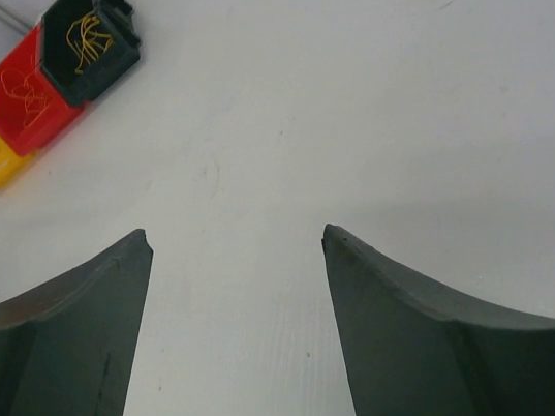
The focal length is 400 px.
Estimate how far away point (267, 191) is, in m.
0.33
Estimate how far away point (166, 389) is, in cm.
31.6
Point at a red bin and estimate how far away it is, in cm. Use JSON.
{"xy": [28, 113], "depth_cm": 59.9}
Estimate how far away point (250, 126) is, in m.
0.37
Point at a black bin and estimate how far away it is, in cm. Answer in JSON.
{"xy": [90, 42], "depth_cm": 58.3}
